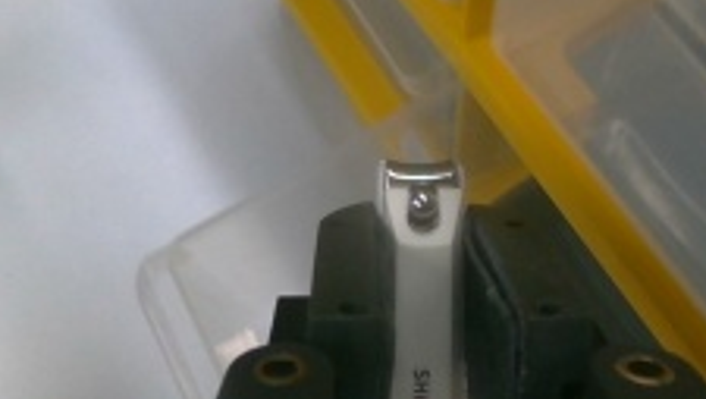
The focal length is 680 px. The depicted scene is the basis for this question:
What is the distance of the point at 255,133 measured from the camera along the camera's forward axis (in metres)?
0.290

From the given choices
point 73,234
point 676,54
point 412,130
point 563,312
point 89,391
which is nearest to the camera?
point 563,312

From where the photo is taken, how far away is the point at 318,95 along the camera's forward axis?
11.60 inches

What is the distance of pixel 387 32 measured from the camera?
18.8cm

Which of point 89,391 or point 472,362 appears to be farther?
point 89,391

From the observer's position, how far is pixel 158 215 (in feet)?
0.922

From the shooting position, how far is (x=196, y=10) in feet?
1.041

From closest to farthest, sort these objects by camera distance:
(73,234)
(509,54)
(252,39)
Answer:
(509,54), (73,234), (252,39)

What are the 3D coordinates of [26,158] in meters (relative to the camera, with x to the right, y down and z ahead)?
(-0.142, -0.018, 0.297)

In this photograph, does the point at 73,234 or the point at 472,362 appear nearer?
the point at 472,362

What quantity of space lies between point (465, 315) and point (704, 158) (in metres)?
0.055

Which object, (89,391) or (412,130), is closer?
(412,130)

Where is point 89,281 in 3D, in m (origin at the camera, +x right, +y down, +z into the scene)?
(-0.106, 0.033, 0.273)

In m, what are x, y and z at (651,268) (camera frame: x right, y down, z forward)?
(0.059, 0.014, 0.135)

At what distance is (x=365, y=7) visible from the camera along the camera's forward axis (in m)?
0.192

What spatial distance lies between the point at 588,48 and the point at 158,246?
199 millimetres

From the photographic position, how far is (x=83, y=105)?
305mm

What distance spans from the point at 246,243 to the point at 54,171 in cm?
15.9

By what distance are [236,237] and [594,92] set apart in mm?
91

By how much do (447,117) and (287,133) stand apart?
12.1 cm

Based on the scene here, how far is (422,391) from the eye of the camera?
3.36 inches

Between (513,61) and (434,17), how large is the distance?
0.024 metres

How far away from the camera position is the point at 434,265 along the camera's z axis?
0.272 ft
